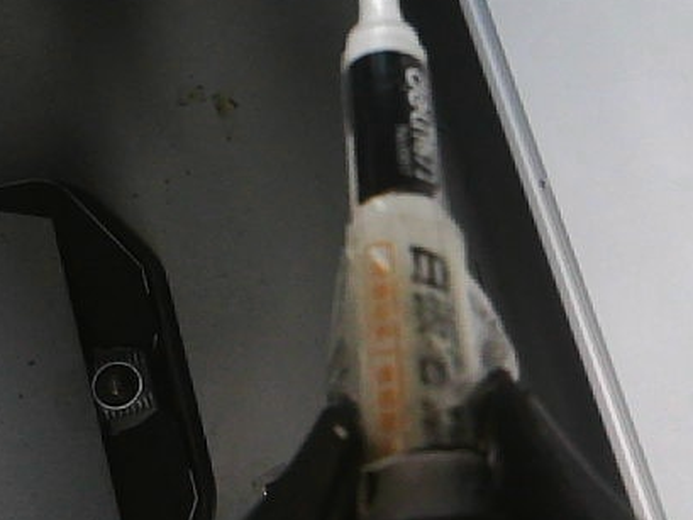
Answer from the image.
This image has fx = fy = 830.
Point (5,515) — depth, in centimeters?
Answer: About 65.9 cm.
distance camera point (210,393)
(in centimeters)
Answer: Roughly 108.1 cm.
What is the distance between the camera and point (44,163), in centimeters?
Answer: Its depth is about 111.1 cm.
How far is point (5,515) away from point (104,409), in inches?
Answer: Approximately 9.0 in.
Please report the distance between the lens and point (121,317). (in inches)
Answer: Approximately 37.7 in.
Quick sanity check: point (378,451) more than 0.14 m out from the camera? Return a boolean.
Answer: False
